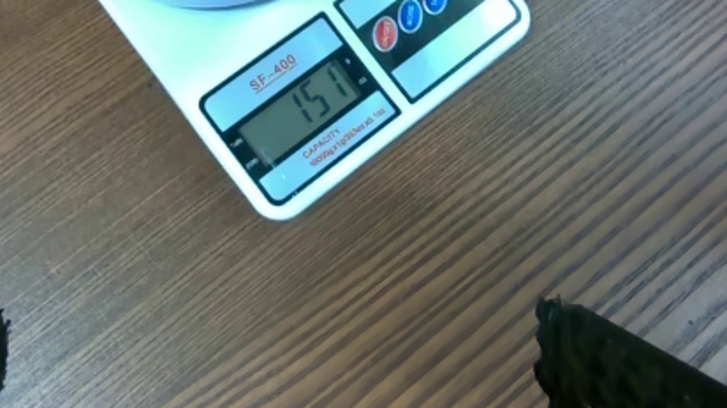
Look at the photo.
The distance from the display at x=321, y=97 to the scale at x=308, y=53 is 2 cm.
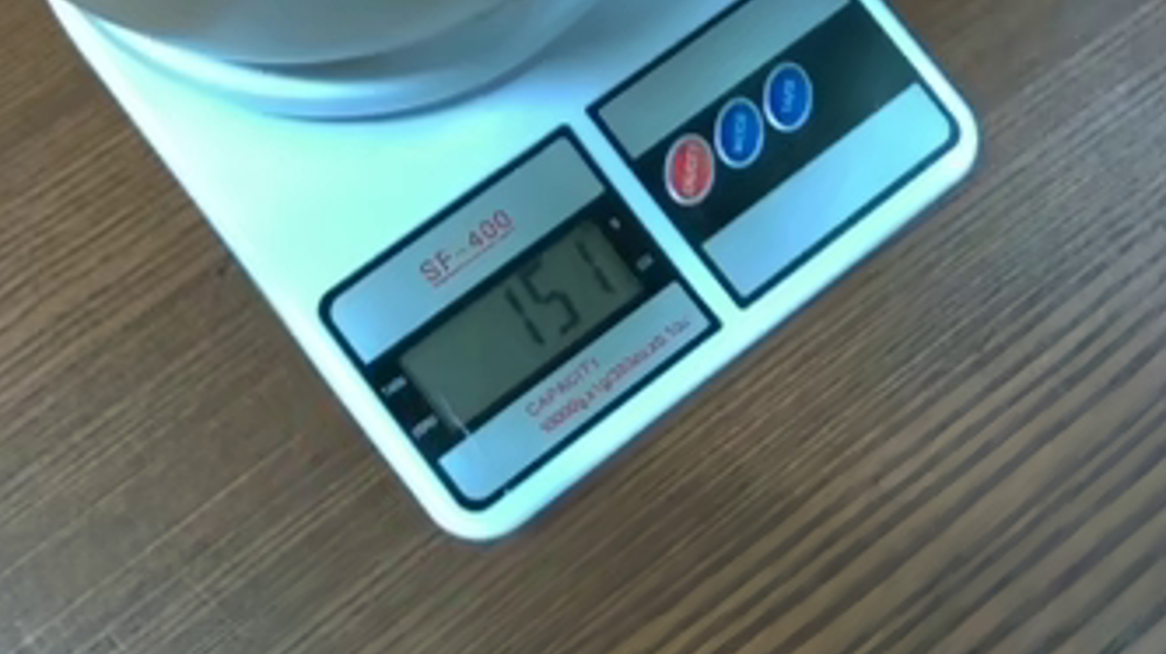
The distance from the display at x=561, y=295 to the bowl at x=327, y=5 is 9 cm.
